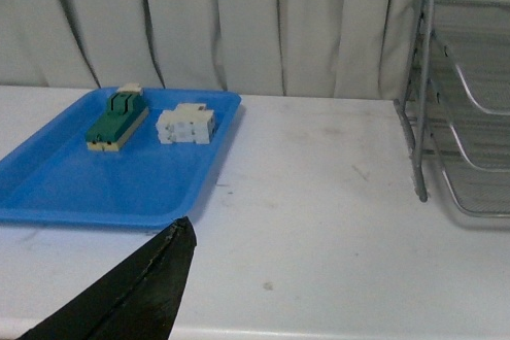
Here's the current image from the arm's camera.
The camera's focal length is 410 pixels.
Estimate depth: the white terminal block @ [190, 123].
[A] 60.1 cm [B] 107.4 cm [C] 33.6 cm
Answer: [A] 60.1 cm
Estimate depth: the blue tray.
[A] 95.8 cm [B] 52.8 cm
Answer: [B] 52.8 cm
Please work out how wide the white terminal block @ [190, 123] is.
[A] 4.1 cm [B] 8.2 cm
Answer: [B] 8.2 cm
